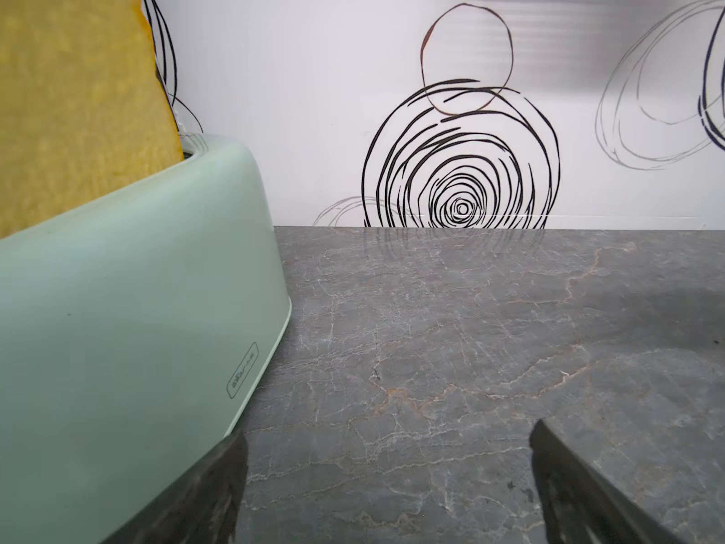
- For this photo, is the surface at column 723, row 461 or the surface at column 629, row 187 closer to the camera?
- The surface at column 723, row 461.
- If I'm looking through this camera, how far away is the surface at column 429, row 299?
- 33.4 centimeters.
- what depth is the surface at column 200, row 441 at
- 18.7 centimeters.
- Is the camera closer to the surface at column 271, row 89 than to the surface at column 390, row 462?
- No.
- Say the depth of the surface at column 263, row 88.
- 43.1 centimeters.
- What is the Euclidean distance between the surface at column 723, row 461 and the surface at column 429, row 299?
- 24.3 centimeters.
